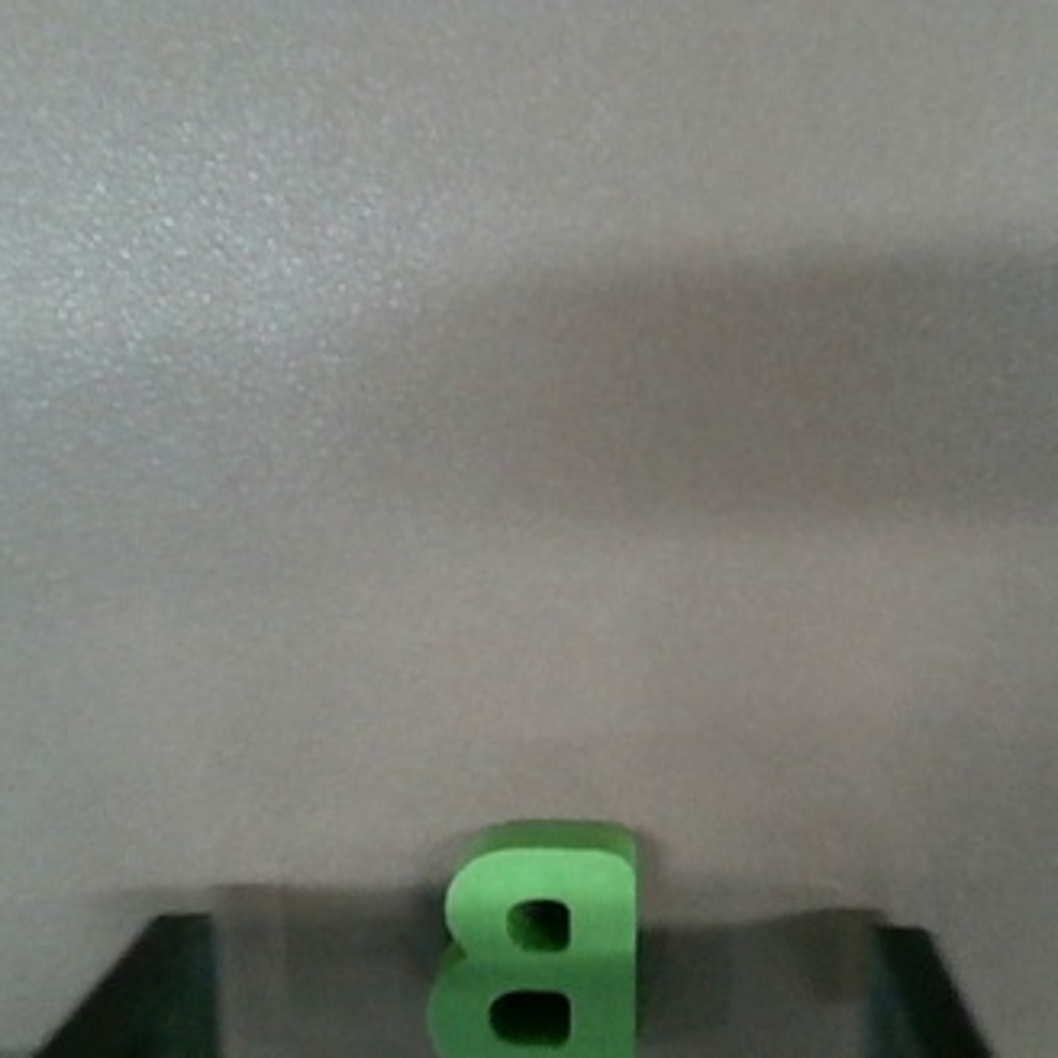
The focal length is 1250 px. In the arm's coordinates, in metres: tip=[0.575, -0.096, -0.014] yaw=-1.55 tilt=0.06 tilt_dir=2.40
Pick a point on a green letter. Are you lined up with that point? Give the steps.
Green letter: pixel (533, 1001)
Spot straight below the gripper: (541, 996)
Error right in the picture ~ 0.001 m
Error up in the picture ~ 0.006 m
Picture right, in the arm's axes = (cos(yaw), sin(yaw)) = (cos(-1.55), sin(-1.55)) = (0.021, -1.000)
Picture up, in the arm's axes = (-sin(yaw), cos(yaw)) = (1.000, 0.021)
Move = error right * picture right + error up * picture up = 0.001 * (0.021, -1.000) + 0.006 * (1.000, 0.021) = (0.006, -0.001) m
Goal = tip + move = (0.575, -0.096) + (0.006, -0.001) = (0.581, -0.097) m
Length of the move = sqrt(0.006**2 + (-0.001)**2) = 0.006 m
Lined up (within 0.02 m)? 0.006 < 0.02, so yes
